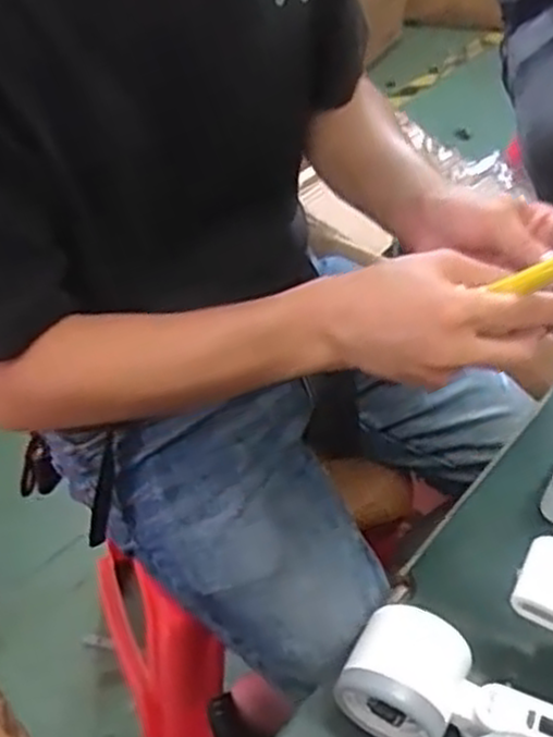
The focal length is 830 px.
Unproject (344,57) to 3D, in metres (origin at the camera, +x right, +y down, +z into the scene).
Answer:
(0.055, -0.247, 0.683)

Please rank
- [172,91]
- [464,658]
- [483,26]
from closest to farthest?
[464,658]
[172,91]
[483,26]

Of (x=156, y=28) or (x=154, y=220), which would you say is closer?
(x=156, y=28)

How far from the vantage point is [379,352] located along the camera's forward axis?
511 mm

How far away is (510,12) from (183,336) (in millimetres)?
1015

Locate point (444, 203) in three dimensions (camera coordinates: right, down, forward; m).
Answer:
(0.117, -0.114, 0.581)

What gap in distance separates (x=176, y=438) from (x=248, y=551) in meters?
0.12

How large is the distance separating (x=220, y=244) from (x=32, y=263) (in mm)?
321

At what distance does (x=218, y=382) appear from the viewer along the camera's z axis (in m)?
0.55

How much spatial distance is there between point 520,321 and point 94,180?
0.35m

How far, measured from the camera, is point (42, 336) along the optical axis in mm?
544

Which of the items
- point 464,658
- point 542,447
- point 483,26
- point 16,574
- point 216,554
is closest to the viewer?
point 464,658

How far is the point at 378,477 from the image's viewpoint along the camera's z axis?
2.908 feet

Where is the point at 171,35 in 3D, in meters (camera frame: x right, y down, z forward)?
(-0.066, -0.211, 0.553)

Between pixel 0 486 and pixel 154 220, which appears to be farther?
pixel 0 486

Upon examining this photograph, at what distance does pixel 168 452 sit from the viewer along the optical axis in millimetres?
721

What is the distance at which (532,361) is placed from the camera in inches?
35.59

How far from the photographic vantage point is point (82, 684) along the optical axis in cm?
121.5

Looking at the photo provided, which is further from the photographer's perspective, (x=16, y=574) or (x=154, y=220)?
(x=16, y=574)

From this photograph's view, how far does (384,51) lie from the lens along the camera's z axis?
99.09 inches

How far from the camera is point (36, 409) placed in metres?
0.57

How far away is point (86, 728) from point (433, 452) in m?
0.69

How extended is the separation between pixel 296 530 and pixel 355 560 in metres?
0.07
